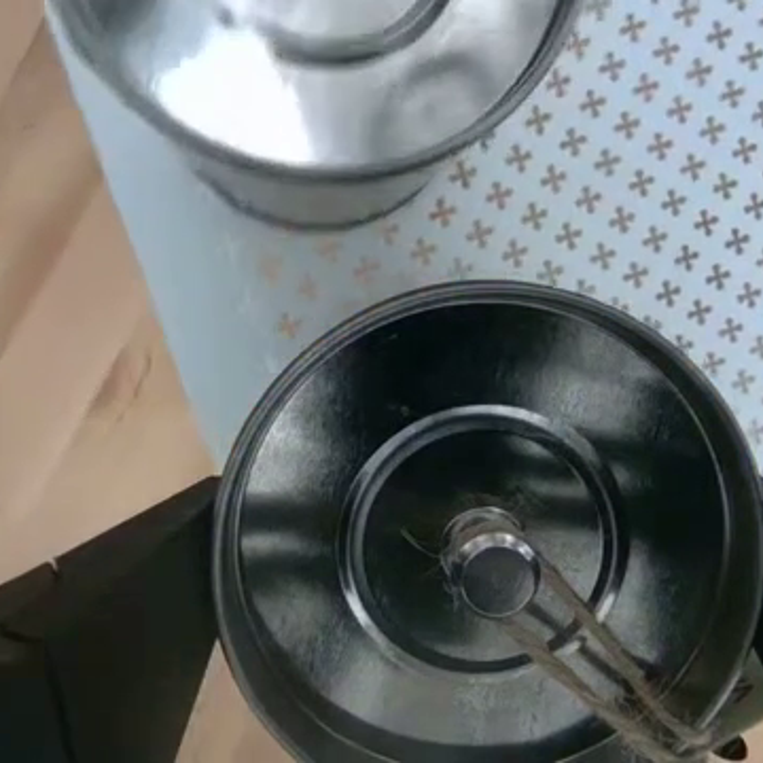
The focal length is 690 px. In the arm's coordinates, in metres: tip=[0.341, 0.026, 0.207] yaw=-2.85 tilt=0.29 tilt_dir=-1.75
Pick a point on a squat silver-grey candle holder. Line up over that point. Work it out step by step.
Squat silver-grey candle holder: pixel (494, 562)
Where the gripper would land: (476, 502)
Error right in the image ~ -0.002 m
Error up in the image ~ -0.001 m
Image right, in the arm's axes = (cos(yaw), sin(yaw)) = (cos(-2.85), sin(-2.85)) = (-0.958, -0.287)
Image up, in the arm's axes = (-sin(yaw), cos(yaw)) = (0.287, -0.958)
Move = error right * image right + error up * image up = -0.002 * (-0.958, -0.287) + (-0.001) * (0.287, -0.958) = (0.002, 0.002) m
Target = tip + move = (0.341, 0.026) + (0.002, 0.002) = (0.343, 0.028) m
Distance to move = sqrt(0.002**2 + 0.002**2) = 0.003 m
Lined up before the move (within 0.02 m)? 0.003 < 0.02, so yes
